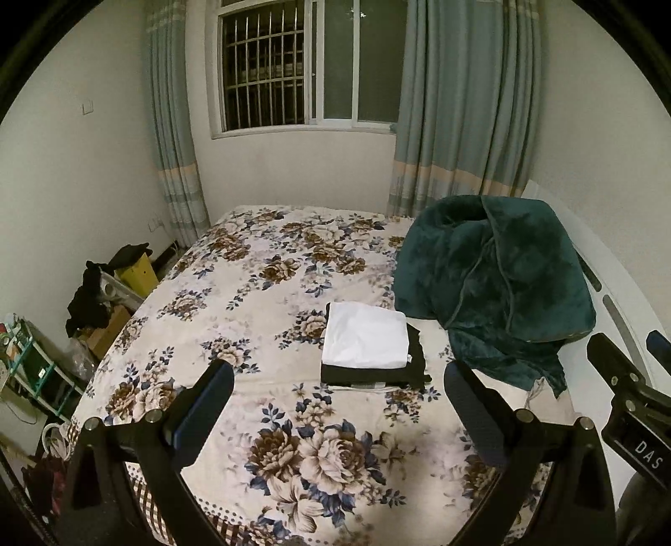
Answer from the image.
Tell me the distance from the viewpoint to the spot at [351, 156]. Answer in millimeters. approx. 1486mm
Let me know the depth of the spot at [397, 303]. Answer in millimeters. approx. 916mm
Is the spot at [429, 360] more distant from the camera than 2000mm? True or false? false
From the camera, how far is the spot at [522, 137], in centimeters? approx. 104.4cm
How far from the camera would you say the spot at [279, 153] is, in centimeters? approx. 155.4cm
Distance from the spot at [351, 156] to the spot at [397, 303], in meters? approx. 1.057m
